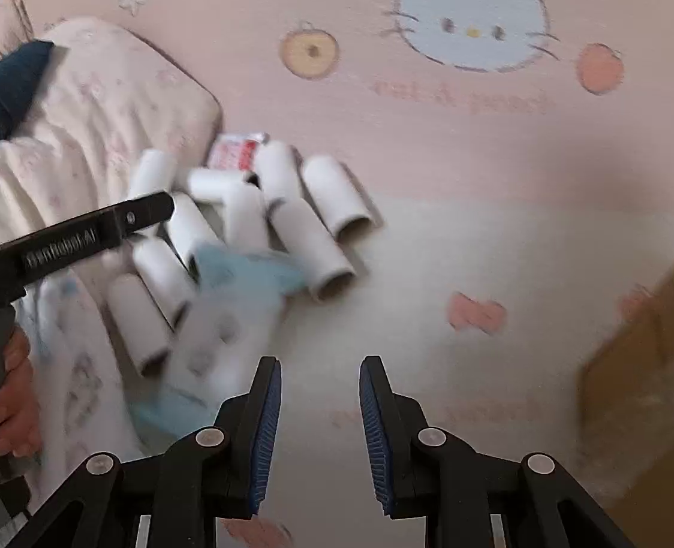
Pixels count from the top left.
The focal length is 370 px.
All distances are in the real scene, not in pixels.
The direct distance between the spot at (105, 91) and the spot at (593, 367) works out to 0.62 meters.
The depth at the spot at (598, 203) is 0.36 meters.
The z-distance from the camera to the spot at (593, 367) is 0.25 meters.
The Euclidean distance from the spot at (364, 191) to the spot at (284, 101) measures 0.16 meters.
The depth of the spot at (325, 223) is 0.36 meters.
